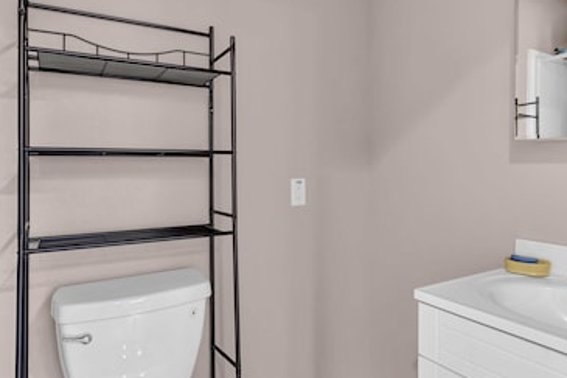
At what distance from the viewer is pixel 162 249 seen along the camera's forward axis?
167cm

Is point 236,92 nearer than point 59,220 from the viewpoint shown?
No

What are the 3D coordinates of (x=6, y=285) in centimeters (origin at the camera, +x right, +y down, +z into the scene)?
(-83, 29, 145)

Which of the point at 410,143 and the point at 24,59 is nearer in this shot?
the point at 24,59

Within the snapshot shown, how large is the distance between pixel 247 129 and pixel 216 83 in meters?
0.21

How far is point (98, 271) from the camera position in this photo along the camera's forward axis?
62.0 inches

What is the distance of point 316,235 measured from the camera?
6.58 feet

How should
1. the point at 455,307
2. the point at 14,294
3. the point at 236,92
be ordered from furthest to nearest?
1. the point at 236,92
2. the point at 14,294
3. the point at 455,307

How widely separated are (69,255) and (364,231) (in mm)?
1248

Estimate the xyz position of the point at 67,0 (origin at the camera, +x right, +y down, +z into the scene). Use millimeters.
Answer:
(-683, -602, 1511)

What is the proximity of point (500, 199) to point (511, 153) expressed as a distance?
17cm

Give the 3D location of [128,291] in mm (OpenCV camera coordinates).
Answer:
(-481, 322, 1475)

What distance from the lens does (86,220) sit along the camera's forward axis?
1.54 meters

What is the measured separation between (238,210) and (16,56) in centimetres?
87

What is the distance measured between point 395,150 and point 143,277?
3.77 ft

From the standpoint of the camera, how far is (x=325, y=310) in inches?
80.5

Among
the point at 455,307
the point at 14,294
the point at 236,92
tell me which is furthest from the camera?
the point at 236,92

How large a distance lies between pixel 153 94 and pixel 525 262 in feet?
4.50

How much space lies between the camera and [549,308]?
124cm

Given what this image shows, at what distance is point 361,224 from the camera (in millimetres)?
2145

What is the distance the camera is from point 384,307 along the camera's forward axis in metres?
2.06

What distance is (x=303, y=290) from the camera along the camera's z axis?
1.98 meters

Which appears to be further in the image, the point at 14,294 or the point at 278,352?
the point at 278,352
